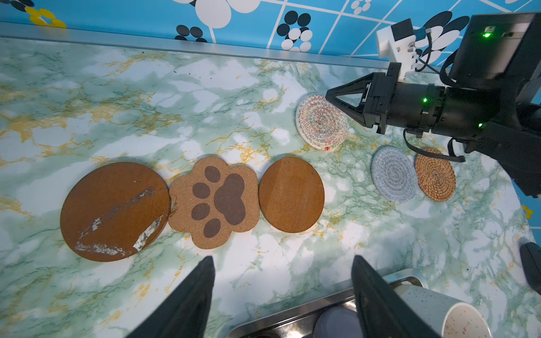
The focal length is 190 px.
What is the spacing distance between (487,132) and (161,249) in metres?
0.39

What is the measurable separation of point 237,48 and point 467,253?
0.59 metres

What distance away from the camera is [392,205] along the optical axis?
0.36 metres

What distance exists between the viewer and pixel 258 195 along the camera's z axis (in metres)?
0.29

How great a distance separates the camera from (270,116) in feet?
1.10

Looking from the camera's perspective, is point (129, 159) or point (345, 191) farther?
point (345, 191)

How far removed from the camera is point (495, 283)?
38.2cm

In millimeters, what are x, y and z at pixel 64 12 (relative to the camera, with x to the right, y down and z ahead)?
(-317, -200, 277)

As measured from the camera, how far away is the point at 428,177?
0.40 meters

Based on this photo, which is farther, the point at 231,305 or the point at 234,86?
the point at 234,86

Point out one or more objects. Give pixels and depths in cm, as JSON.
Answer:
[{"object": "bare marble table", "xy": [88, 102], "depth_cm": 26.0}, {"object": "cream crocheted coaster", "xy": [320, 124], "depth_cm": 35.1}]

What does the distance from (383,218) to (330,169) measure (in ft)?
0.43

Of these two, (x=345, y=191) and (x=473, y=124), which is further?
(x=345, y=191)

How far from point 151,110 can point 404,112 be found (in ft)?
1.16

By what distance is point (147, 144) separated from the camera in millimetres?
269

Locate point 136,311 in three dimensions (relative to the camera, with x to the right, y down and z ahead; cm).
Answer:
(-16.9, 16.8, 22.3)

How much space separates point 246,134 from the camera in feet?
1.03

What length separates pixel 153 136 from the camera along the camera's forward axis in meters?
0.27
